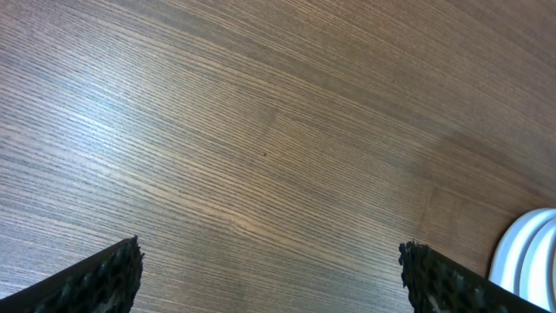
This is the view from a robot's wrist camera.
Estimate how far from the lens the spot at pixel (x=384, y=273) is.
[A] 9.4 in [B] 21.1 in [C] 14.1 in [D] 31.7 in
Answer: A
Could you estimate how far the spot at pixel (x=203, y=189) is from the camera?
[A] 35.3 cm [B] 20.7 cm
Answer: B
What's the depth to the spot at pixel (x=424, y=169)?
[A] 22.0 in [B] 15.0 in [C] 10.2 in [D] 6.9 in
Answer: C
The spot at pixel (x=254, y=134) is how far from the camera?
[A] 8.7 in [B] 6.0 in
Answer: A
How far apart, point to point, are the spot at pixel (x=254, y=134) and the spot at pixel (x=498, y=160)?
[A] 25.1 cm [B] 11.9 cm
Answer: A
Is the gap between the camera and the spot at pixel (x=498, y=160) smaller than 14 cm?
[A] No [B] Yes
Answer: A
